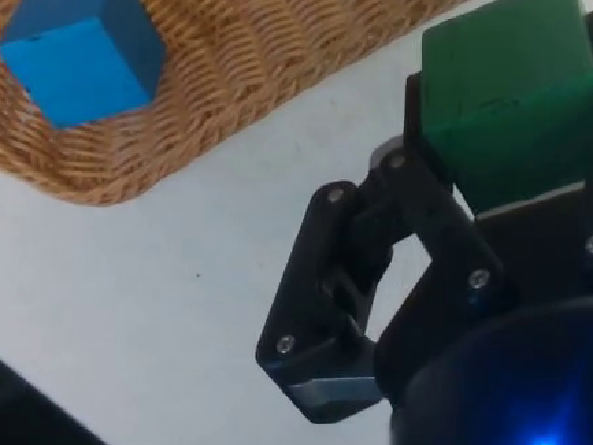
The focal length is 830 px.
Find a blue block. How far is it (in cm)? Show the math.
Position in the image: (80, 41)
Edge pixels: (24, 84), (147, 15)
Size in pixels = sqrt((147 - 24)**2 + (84 - 15)**2) = 141 px
True size ~ 6.5 cm
Depth = focal length * true size / size in pixels = 830 * 6.5 / 141 = 38.3 cm
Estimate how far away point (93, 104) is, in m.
0.386
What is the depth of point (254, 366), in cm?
62.4
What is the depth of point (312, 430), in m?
0.680
